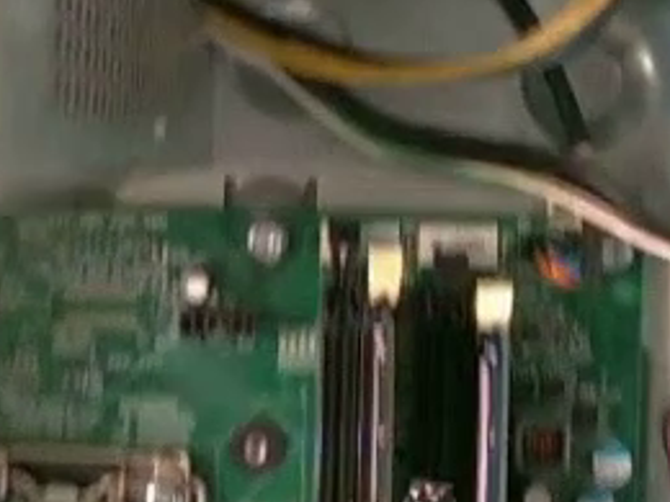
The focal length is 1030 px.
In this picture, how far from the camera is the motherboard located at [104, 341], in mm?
216 mm

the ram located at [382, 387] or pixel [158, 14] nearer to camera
pixel [158, 14]

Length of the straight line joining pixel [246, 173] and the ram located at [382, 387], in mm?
54 mm

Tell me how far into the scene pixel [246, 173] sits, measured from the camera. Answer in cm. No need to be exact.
22 cm

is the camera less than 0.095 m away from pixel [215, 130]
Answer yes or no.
no

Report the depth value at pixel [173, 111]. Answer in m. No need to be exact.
0.16 m

